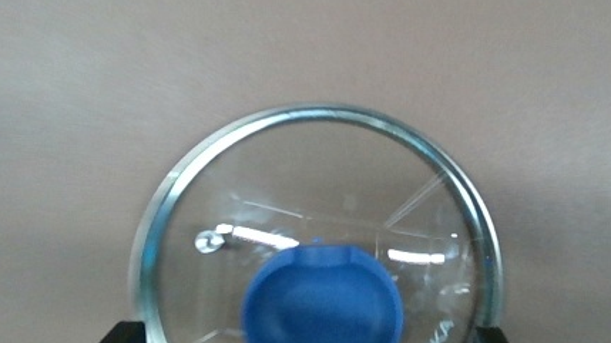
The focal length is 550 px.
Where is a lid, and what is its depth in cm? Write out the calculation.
Position in the image: (328, 201)
Opposite edges: (131, 286), (502, 286)
Span in pixels = 502 − 131 = 371 px
Physical span ≈ 17.9 cm
Distance = focal length × physical span ÷ span in pixels = 550 × 17.9 ÷ 371 = 26.5 cm
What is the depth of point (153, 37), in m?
0.26
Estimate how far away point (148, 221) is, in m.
0.26
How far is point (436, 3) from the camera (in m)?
0.27
